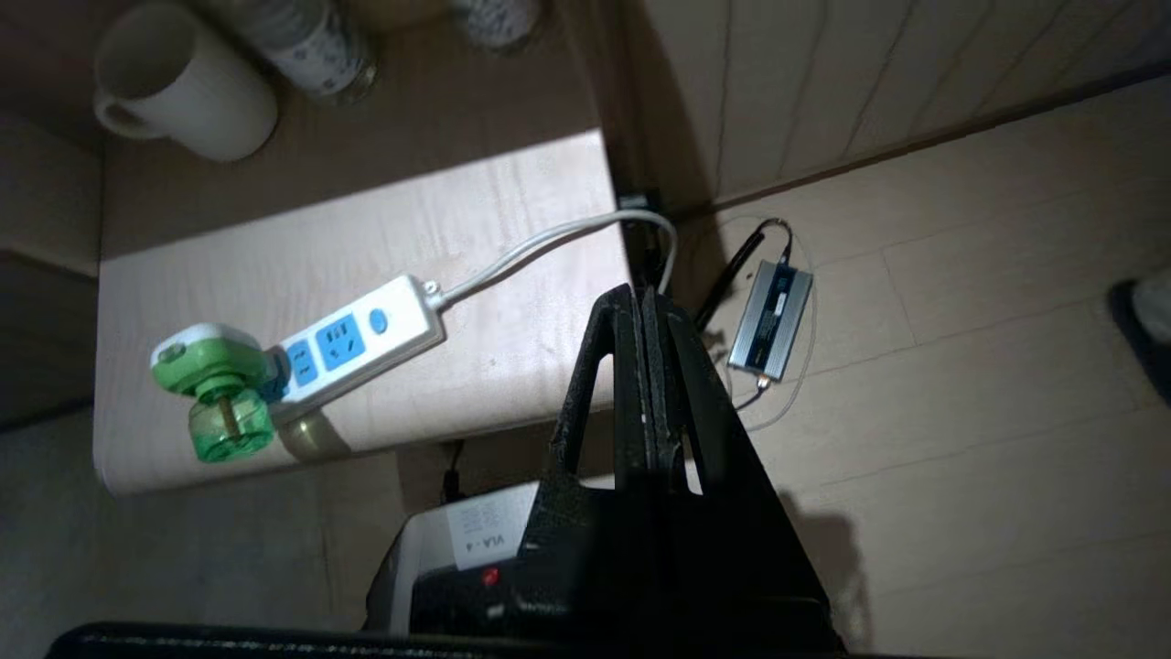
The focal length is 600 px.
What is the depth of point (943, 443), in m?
1.043
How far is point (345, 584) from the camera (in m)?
1.160
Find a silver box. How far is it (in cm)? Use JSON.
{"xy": [772, 318], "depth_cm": 109.5}
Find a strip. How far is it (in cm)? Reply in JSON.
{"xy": [361, 341], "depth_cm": 45.1}
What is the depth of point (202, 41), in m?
0.473
